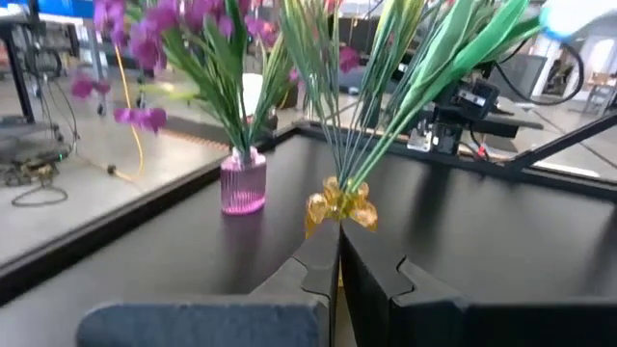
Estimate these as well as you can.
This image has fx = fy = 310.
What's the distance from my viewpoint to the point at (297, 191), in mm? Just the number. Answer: 501
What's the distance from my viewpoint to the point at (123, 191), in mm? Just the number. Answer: 2085
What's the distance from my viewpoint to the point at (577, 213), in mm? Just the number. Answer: 526
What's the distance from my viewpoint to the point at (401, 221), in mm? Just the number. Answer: 452
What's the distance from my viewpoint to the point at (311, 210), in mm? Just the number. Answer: 310
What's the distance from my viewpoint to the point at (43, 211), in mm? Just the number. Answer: 1786
